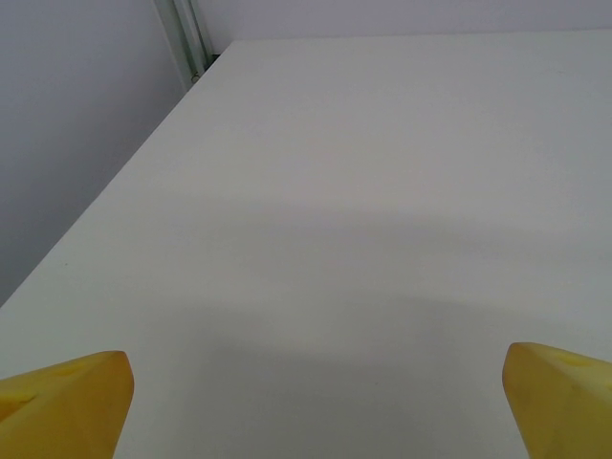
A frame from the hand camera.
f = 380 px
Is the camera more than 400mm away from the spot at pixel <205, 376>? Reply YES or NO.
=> NO
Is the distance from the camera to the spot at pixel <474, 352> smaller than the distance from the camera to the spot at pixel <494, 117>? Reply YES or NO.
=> YES
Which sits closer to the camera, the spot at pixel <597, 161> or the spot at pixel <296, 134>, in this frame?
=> the spot at pixel <597, 161>
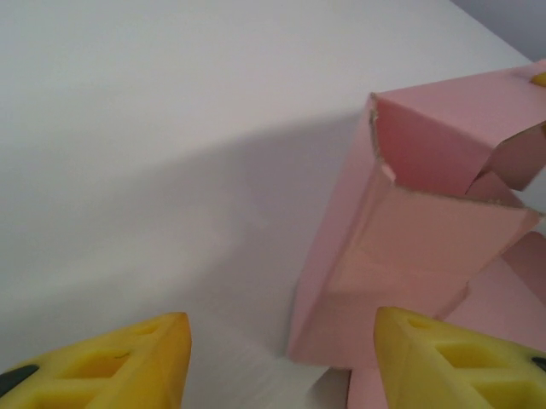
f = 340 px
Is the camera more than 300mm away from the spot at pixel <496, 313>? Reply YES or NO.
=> NO
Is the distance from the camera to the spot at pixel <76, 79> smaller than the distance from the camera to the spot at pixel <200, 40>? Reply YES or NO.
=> YES
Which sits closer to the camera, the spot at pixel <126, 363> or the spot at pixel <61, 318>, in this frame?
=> the spot at pixel <126, 363>
